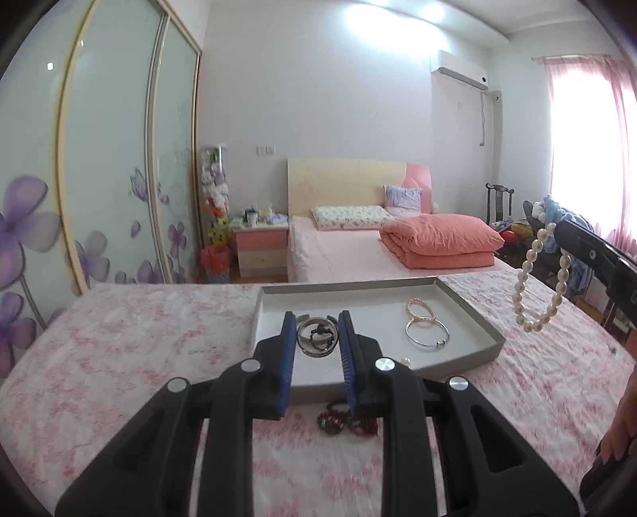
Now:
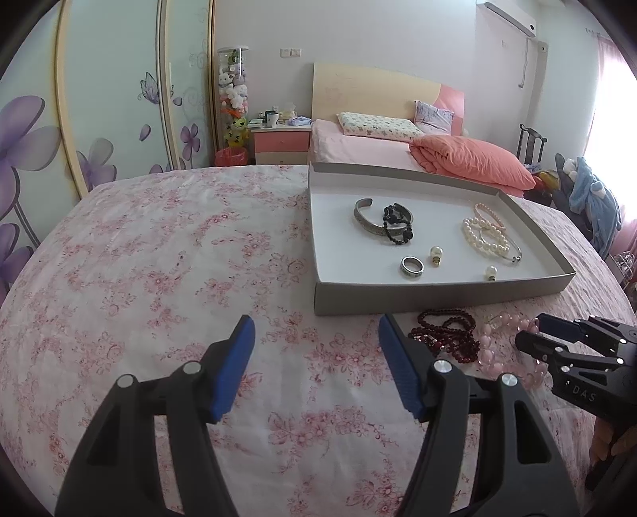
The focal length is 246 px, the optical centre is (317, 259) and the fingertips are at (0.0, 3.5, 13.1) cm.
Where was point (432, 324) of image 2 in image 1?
[339, 410]
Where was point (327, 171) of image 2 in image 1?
[276, 292]
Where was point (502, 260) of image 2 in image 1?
[424, 348]
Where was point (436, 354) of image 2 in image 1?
[338, 430]
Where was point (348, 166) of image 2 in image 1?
[294, 287]
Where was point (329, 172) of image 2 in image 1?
[277, 293]
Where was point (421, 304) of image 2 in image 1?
[336, 395]
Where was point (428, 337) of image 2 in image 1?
[332, 419]
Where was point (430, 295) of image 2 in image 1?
[343, 389]
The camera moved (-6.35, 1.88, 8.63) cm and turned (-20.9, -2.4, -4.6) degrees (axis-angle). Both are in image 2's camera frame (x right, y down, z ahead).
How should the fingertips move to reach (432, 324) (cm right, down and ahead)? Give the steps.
Same point in image 1: (339, 410)
Lens distortion: too large to triangulate
Depth by eye ~ 16.7 cm
Right of the camera ~ 8.8 cm
Down from the camera ~ 4.9 cm
Offset = (right, down, depth) - fingertips = (8.8, 4.9, 16.7) - (0.0, 3.5, 13.1) = (8.8, 1.4, 3.6) cm
Between the fingers? no
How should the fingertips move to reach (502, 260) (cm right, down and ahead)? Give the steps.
Same point in image 1: (424, 348)
Lens distortion: too large to triangulate
Depth by eye ~ 22.7 cm
Right of the camera ~ 21.6 cm
Down from the camera ~ 0.1 cm
Offset = (right, down, depth) - fingertips = (21.6, 0.1, 22.7) - (0.0, 3.5, 13.1) = (21.6, -3.4, 9.6) cm
Between the fingers? no
